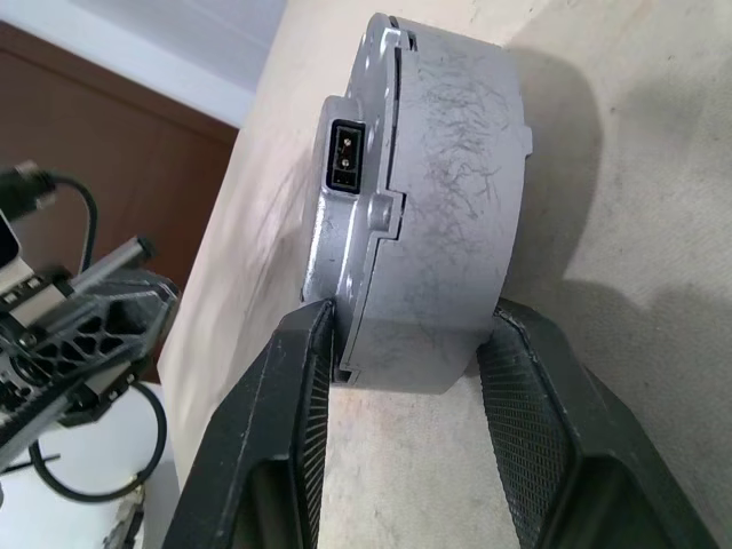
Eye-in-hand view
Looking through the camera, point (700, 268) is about 0.075 m away.
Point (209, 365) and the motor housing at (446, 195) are 0.341 m apart.
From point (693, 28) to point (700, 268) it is 0.048 m.
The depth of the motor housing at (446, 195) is 0.079 m.
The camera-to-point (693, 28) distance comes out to 0.085 m.
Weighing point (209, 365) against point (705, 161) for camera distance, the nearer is point (705, 161).
